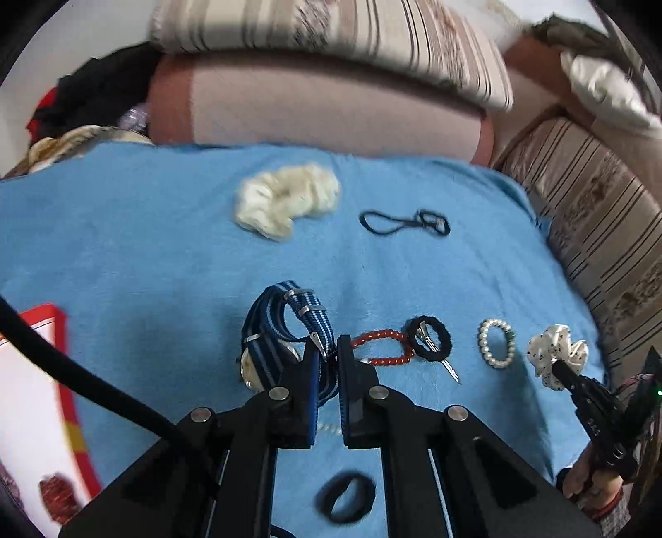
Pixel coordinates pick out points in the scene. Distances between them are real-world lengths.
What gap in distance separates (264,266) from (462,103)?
0.549m

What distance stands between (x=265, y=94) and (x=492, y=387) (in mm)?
526

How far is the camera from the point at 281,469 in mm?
151

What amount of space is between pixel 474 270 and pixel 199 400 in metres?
0.358

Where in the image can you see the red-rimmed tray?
(50,315)

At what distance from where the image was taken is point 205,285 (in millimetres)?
218

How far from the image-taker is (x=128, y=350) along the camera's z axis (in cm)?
16.3

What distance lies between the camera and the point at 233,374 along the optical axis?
18.3 centimetres

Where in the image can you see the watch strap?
(282, 329)

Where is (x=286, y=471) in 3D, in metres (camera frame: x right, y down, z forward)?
(-0.032, 0.148, 0.150)

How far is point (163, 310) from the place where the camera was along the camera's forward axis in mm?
193

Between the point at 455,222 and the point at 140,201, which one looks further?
the point at 455,222

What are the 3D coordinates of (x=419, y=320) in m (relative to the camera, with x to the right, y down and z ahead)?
(0.094, 0.045, 0.248)

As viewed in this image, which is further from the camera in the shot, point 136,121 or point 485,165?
point 485,165

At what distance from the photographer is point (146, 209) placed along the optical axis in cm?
24.5

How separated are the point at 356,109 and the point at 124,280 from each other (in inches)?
17.26

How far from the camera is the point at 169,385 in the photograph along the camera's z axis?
16.2 centimetres

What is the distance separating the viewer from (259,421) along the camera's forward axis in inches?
2.42

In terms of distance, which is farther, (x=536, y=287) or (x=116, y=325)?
(x=536, y=287)
